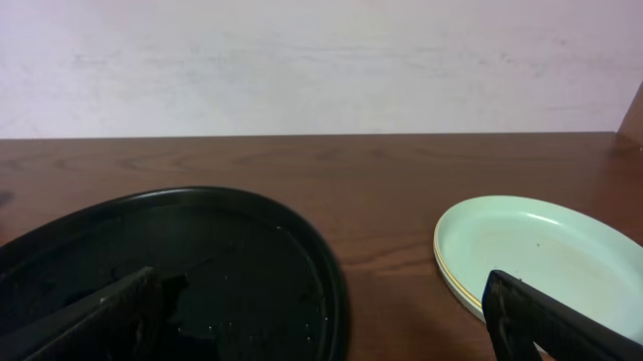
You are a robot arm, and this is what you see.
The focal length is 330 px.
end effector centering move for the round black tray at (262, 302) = left 5.2 cm, down 15.4 cm
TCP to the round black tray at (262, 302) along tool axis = 15.1 cm
